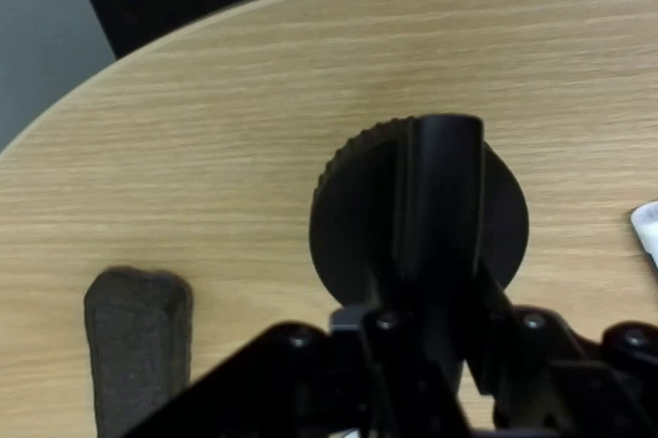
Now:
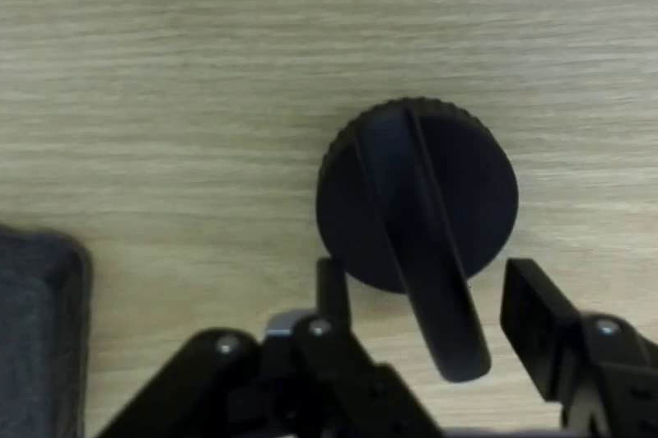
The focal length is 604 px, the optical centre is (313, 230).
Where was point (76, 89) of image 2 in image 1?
[180, 180]
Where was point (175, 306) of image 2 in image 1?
[251, 322]
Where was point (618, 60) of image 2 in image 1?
[560, 151]
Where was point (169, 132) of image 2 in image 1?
[242, 206]
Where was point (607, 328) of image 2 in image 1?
on the gripper
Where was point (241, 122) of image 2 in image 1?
[292, 198]
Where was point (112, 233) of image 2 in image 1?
[205, 273]
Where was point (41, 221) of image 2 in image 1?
[158, 265]
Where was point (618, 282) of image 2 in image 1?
[579, 306]
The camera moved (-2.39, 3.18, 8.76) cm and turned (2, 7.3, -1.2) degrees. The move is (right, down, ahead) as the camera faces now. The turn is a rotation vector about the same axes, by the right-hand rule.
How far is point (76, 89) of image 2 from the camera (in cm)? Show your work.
Match in image 1: (180, 180)
Lens distortion: small
With the camera's turn undone = (180, 180) rotated by (-2, -7.3, 1.2) degrees = (98, 196)
Disparity in y = 196 - 89 = 107 px
Pixels from centre = 196 - 230 = -34 px
Depth = (focal length * move down - pixels from centre * move ahead) / disparity = (604 * 3.18 - (-34) * 8.76) / 107 = (1920.72 - (-297.84)) / 107 = 2218.56 / 107 = 20.7 cm
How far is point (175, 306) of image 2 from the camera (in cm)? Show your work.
Match in image 1: (251, 322)
Lens distortion: small
With the camera's turn undone = (251, 322) rotated by (-2, -7.3, 1.2) degrees = (169, 344)
Disparity in y = 344 - 306 = 38 px
Pixels from centre = 344 - 230 = 114 px
Depth = (focal length * move down - pixels from centre * move ahead) / disparity = (604 * 3.18 - 114 * 8.76) / 38 = (1920.72 - 998.64) / 38 = 922.08 / 38 = 24.3 cm
